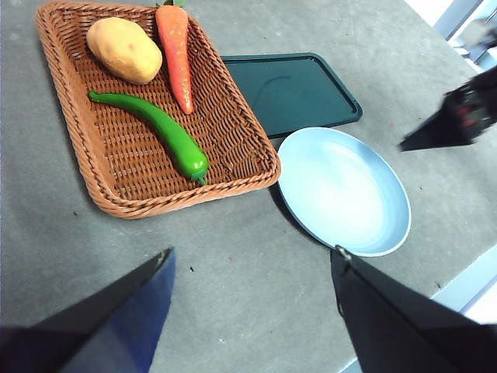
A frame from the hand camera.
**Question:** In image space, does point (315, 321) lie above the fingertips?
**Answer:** No.

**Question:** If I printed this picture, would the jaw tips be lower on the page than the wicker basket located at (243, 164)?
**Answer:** Yes.

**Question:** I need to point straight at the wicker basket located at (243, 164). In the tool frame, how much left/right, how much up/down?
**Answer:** 0.012 m left / 0.045 m down.

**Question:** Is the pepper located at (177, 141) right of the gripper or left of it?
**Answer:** Left.

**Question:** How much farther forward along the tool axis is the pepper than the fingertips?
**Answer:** 0.250 m.

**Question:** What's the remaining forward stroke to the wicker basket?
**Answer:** 0.272 m.

